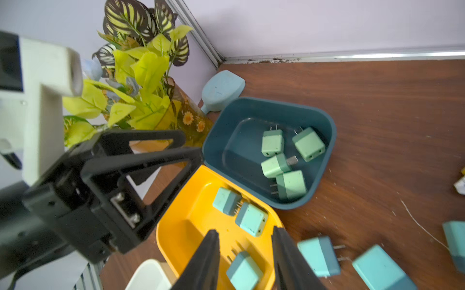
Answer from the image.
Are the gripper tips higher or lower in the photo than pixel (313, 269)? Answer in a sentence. In the photo, the gripper tips appear higher than pixel (313, 269).
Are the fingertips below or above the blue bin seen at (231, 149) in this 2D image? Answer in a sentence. In the 2D image, the fingertips are below the blue bin seen at (231, 149).
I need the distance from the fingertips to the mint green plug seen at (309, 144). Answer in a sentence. From the end effector fingertips to the mint green plug seen at (309, 144) it is 23.9 centimetres.
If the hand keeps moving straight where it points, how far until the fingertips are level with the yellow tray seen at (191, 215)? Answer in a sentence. Along the gripper's pointing direction, the yellow tray lies ahead of the fingertips by 20.8 centimetres.
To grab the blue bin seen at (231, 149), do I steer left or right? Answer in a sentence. The lateral correction needed for the blue bin is to the left.
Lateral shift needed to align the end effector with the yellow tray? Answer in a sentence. The lateral shift required before the jaws line up with the yellow tray is 11.4 centimetres to the left.
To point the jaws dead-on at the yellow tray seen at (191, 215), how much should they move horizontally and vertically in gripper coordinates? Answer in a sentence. In gripper coordinates, pointing the fingers straight at the yellow tray seen at (191, 215) calls for a shift of 11.4 centimetres to the left and 21.8 centimetres down.
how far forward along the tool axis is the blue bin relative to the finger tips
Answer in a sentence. Moving straight along its axis, the tool tip reaches the level of the blue bin after 30.7 centimetres.
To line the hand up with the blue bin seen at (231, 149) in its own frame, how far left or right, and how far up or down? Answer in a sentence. The alignment correction needed for the blue bin seen at (231, 149) in the gripper frame is 2.3 centimetres to the left and 10.6 centimetres down.
